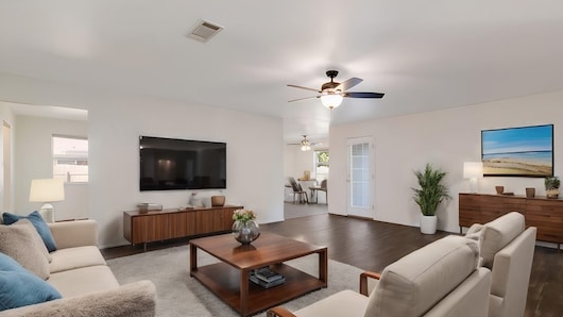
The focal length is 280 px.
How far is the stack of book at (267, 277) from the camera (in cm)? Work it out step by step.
Opposite edges: (251, 281), (281, 274)
Physical span: about 32.4 cm
Span in pixels = sqrt((281 - 251)^2 + (281 - 274)^2) = 31 px
Distance = focal length * physical span / span in pixels = 280 * 32.4 / 31 = 292.6 cm
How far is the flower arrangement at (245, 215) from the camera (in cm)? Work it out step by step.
Opposite edges: (232, 214), (256, 217)
Physical span: about 26.1 cm
Span in pixels = sqrt((256 - 232)^2 + (217 - 214)^2) = 24 px
Distance = focal length * physical span / span in pixels = 280 * 26.1 / 24 = 304.5 cm
